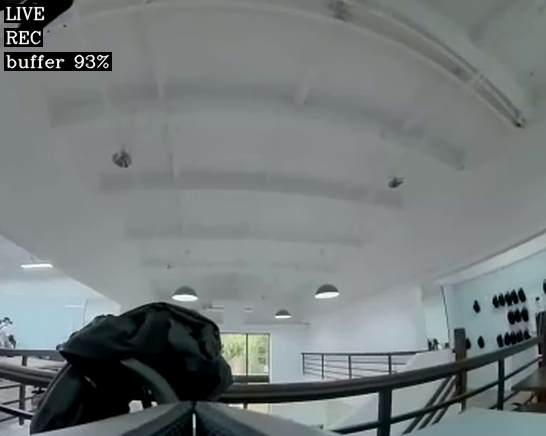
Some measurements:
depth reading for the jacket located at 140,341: 23 cm
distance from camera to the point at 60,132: 199 cm
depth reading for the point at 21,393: 85 cm
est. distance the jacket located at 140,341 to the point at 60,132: 318 cm
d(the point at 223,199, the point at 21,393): 401 cm
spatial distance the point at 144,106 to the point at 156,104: 13 cm
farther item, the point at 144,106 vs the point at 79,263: The point at 79,263
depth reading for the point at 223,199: 382 cm
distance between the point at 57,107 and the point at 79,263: 229 cm
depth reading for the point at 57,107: 176 cm
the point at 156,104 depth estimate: 226 cm
